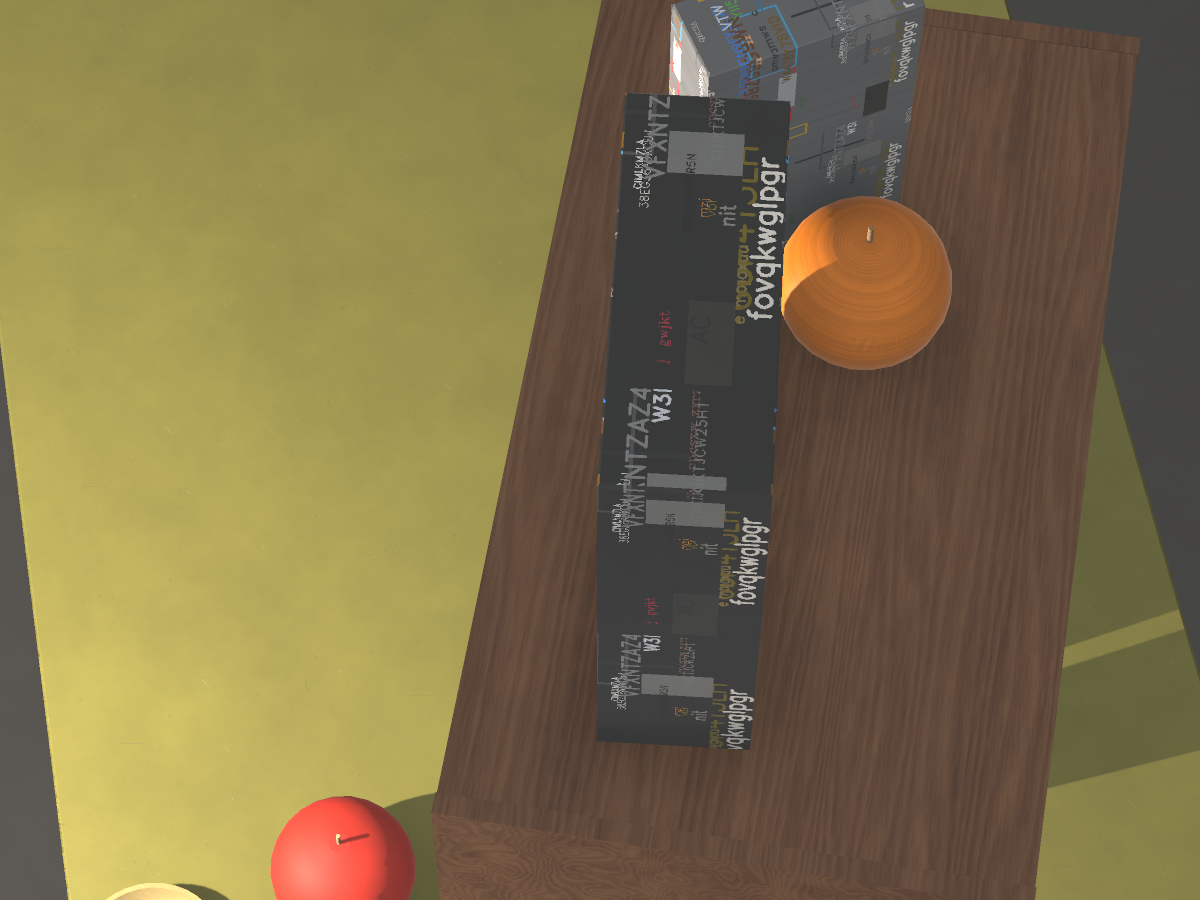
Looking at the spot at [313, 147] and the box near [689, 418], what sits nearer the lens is the box near [689, 418].
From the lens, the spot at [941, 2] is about 2.49 metres away.
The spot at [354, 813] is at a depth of 2.13 metres.
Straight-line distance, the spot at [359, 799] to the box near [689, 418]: 0.85 metres.
